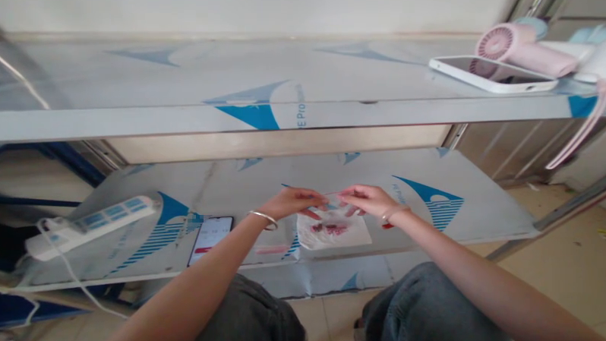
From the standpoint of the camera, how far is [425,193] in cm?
66.9

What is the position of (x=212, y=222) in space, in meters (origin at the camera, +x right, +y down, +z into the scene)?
(-0.222, 0.177, 0.632)

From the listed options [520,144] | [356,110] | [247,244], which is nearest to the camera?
[356,110]

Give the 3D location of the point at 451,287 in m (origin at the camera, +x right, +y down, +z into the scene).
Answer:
(0.178, 0.187, 0.264)

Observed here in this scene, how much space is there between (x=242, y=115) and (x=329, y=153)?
0.67 meters

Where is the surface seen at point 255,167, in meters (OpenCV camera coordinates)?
(-0.153, -0.013, 0.845)

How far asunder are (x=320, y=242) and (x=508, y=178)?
4.908ft

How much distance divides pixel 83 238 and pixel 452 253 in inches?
29.11

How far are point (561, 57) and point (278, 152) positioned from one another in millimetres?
744

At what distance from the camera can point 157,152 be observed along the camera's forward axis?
89.2 centimetres

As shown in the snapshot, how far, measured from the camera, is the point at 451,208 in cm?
61.1

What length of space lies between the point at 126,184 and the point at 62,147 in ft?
0.67

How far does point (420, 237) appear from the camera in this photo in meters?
0.31

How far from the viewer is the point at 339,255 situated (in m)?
0.54

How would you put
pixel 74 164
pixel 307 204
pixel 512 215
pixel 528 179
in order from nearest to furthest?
pixel 307 204
pixel 512 215
pixel 74 164
pixel 528 179

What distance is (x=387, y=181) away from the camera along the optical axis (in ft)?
2.38

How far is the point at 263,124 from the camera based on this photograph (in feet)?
0.78

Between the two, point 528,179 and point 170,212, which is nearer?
point 170,212

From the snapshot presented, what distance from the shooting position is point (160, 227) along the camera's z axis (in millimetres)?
639

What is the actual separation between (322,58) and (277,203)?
34.5 cm

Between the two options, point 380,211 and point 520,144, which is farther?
point 520,144

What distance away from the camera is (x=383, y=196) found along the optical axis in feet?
1.27

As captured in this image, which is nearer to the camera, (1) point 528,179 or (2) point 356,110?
(2) point 356,110
